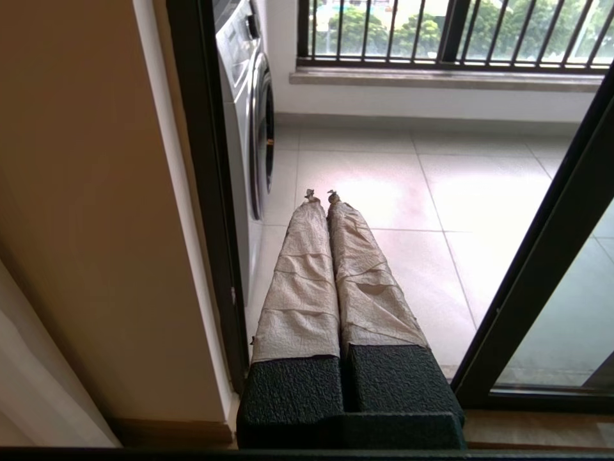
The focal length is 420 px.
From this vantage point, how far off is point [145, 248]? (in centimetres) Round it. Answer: roughly 59 cm
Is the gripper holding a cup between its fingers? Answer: No, there is no cup between the gripper's fingers.
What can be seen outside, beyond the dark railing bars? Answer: Green trees
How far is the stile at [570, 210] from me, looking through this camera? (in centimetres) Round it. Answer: roughly 69 cm
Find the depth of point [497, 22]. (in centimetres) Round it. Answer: roughly 210 cm
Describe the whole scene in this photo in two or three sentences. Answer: A gripper with two black fingers, their tips wrapped in beige tape, points through an open dark-framed doorway toward a bright, pale-tiled balcony. A front-loading washing machine stands on the left, just past the doorway. At the far side, a dark railing sits above a low white wall, with green trees outside.
